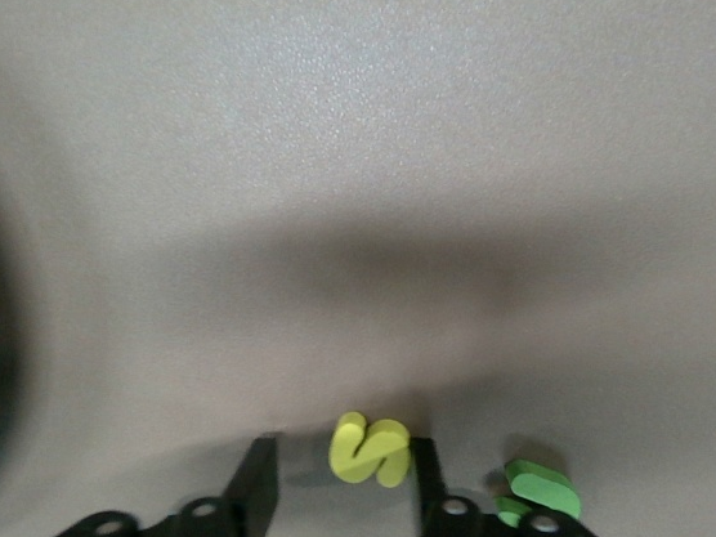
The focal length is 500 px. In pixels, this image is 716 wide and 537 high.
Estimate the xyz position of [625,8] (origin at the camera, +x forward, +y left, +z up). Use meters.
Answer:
(0.127, -0.069, 0.067)

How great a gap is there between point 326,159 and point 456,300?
0.180 feet

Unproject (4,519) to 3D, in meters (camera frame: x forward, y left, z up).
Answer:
(0.169, 0.119, -0.085)

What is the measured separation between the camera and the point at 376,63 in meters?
0.134

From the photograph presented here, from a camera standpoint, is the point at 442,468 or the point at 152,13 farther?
the point at 442,468

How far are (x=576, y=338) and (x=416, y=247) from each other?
5.5cm

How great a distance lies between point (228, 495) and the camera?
0.409 feet

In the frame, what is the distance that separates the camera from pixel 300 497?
0.529 feet

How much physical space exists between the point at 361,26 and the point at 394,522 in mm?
150

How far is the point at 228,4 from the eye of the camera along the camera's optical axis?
5.27 inches

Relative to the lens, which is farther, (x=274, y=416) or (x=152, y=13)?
(x=274, y=416)

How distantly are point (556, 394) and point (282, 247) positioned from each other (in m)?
0.093

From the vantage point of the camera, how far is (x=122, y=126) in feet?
0.466

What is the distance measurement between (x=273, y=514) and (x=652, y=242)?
0.142 m

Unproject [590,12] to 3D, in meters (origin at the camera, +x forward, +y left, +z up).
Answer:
(0.128, -0.060, 0.066)

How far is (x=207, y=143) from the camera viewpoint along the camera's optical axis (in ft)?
0.463

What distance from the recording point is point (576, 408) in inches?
5.87

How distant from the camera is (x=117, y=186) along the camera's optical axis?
0.476 ft

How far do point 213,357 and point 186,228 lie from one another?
40mm

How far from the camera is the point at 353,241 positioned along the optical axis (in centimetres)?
14.4
